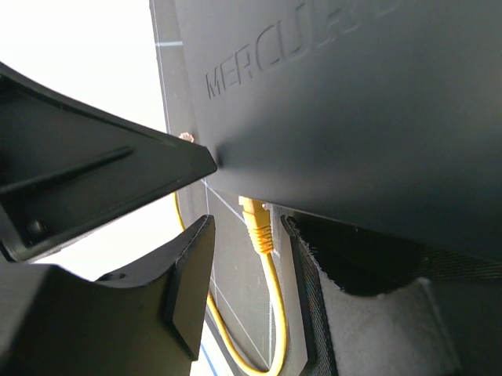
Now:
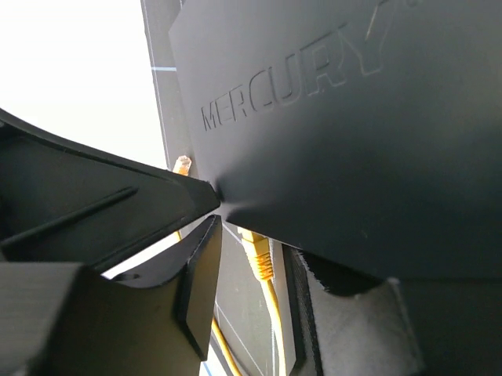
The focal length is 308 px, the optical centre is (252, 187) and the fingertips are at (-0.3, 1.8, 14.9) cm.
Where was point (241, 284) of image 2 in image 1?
[240, 261]
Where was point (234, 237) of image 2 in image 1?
[234, 213]
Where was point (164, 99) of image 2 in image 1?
[167, 75]
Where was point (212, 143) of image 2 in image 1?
[215, 111]
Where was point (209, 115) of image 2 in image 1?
[214, 82]
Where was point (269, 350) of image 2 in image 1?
[266, 327]
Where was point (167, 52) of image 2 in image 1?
[172, 25]
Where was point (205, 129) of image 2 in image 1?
[209, 97]
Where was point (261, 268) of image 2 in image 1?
[261, 240]
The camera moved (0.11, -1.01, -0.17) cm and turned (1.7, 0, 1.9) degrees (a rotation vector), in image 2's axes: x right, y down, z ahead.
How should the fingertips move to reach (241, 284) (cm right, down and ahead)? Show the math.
In image 1: (240, 261)
Lens distortion: small
Corrected for the turn = (240, 261) rotated by (-1.7, 0, -1.9) degrees = (243, 271)
Disparity in y = 271 - 284 = -13 px
Pixels from centre = 271 - 187 = 84 px
Depth = (focal length * move down - pixels from centre * move ahead) / disparity = (308 * (-1.01) - 84 * (-0.17)) / (-13) = (-311.08 - (-14.28)) / (-13) = -296.8 / (-13) = 22.8 cm
Right of the camera = (x - centre x) * depth / focal length = (241 - 252) * 22.8 / 308 = -0.8 cm
Down from the camera = (y - centre y) * depth / focal length = (284 - 187) * 22.8 / 308 = 7.2 cm
Offset = (right, down, depth) - fingertips = (-0.8, 7.2, 22.8) - (-0.3, 1.8, 14.9) = (-0.5, 5.4, 7.9) cm
Would closing now pinch that exact spot? no
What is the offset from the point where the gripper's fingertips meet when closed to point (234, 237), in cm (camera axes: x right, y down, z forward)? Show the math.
In image 1: (234, 213)
Lens distortion: small, but the point shifts too little to triangulate reliably
Depth by eye ≈ 21.3 cm
Right of the camera = (x - centre x) * depth / focal length = (234 - 252) * 21.3 / 308 = -1.2 cm
Down from the camera = (y - centre y) * depth / focal length = (237 - 187) * 21.3 / 308 = 3.5 cm
Offset = (right, down, depth) - fingertips = (-1.2, 3.5, 21.3) - (-0.3, 1.8, 14.9) = (-0.9, 1.7, 6.4) cm
Would closing now pinch that exact spot? no
